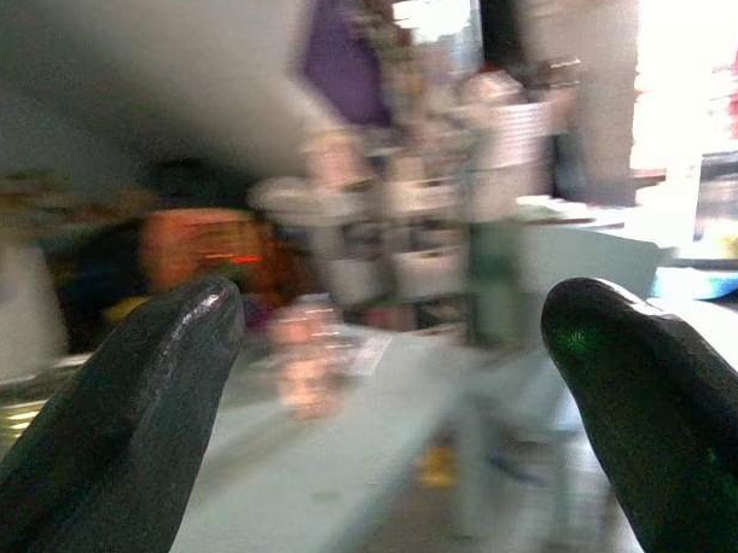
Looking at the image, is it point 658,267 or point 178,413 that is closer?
point 178,413

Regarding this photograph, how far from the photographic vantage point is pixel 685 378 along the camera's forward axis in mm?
65

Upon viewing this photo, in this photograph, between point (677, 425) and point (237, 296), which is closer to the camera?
point (677, 425)

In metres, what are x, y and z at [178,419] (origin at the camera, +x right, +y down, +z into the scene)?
(-0.028, 0.021, 0.070)

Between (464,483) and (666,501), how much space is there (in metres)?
0.989

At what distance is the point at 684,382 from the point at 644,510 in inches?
0.89

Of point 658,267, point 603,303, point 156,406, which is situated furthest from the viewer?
point 658,267

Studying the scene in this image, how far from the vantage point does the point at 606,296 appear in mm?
86

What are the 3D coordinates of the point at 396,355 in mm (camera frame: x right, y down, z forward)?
(53, 157, 965)

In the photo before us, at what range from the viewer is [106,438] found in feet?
0.185

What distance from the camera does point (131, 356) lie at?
0.066 m

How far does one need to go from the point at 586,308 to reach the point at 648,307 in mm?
10

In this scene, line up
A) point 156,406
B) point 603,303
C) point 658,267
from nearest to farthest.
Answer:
point 156,406
point 603,303
point 658,267

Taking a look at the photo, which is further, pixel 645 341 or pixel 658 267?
pixel 658 267

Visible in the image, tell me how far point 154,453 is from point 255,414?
0.818 m

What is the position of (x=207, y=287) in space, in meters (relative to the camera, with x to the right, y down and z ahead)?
(-0.029, 0.002, 0.087)

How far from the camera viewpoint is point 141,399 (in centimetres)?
6.1

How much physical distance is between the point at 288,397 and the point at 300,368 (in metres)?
0.105

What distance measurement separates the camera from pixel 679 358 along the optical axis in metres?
0.067

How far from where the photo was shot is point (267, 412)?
2.755 ft

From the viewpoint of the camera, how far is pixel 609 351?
81mm

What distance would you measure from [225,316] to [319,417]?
0.764 meters

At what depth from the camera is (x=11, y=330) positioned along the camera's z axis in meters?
0.877
